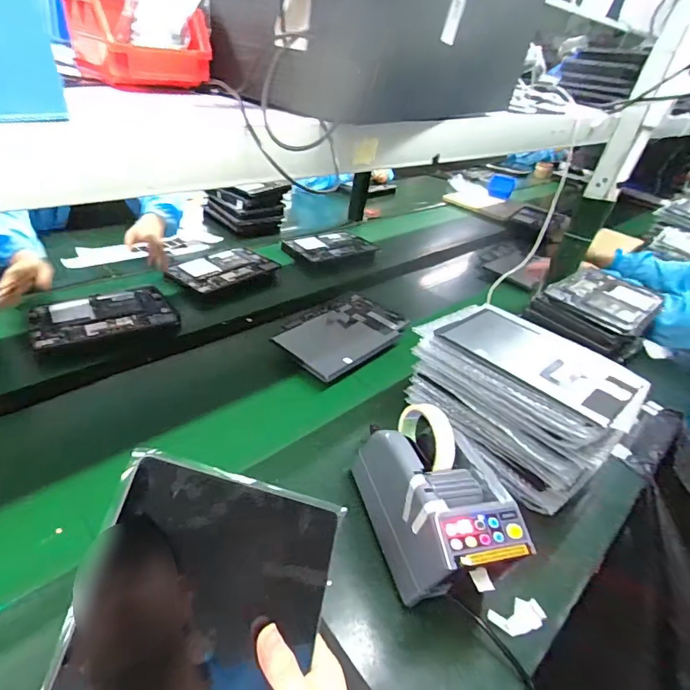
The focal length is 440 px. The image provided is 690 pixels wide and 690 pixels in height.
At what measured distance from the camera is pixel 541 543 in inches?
24.91

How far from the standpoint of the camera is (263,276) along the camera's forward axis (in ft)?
3.58

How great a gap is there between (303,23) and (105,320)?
0.65 meters

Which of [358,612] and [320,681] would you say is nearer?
[320,681]

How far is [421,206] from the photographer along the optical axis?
214.4 cm

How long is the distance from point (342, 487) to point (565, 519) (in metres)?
0.32

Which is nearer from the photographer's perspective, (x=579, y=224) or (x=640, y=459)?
(x=640, y=459)

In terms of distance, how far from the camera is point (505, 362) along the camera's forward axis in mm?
799

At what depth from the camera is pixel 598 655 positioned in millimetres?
964

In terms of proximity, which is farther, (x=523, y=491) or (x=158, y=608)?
(x=523, y=491)

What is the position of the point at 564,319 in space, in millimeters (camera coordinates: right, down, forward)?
(435, -52, 942)

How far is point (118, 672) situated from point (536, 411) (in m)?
0.60

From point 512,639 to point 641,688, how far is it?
0.65m

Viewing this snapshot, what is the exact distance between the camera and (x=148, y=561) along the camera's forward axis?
58.6cm

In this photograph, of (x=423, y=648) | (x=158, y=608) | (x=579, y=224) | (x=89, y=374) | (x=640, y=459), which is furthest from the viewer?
(x=579, y=224)

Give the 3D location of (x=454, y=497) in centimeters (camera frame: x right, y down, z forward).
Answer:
(11.7, 16.9, 50.3)

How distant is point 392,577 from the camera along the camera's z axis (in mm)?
542

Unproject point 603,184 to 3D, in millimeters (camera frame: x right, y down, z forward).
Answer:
(591, -373, 1090)

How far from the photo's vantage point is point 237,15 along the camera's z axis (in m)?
0.43

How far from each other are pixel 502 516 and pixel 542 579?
173mm

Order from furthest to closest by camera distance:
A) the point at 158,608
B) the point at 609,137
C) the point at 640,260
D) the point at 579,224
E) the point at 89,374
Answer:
1. the point at 640,260
2. the point at 579,224
3. the point at 609,137
4. the point at 89,374
5. the point at 158,608

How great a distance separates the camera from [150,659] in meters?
0.53

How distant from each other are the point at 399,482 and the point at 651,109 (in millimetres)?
979
